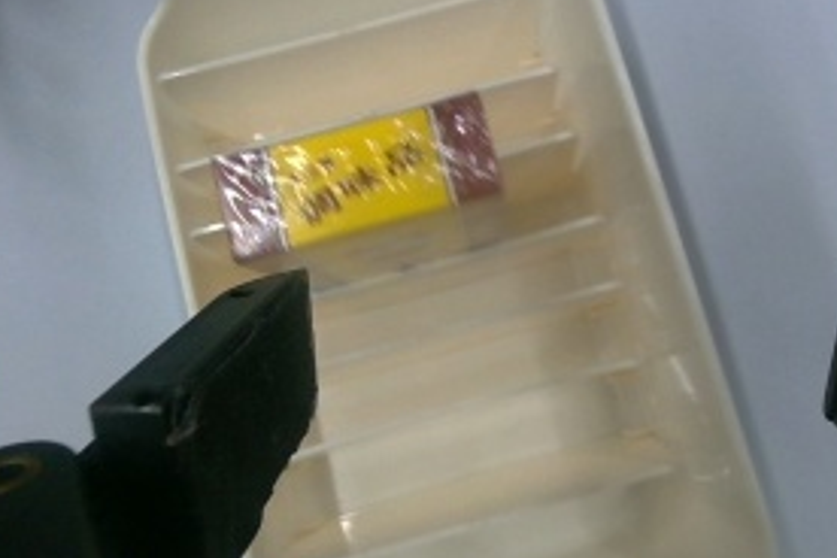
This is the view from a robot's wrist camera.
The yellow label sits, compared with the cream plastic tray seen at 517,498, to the left in the photo.
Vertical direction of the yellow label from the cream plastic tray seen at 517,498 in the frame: up
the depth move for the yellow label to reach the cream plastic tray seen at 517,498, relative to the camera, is farther
